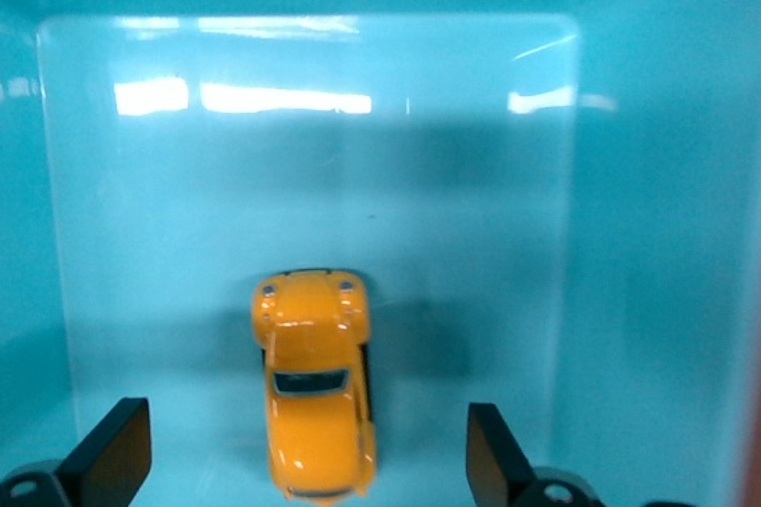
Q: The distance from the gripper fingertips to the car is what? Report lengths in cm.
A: 4.6 centimeters
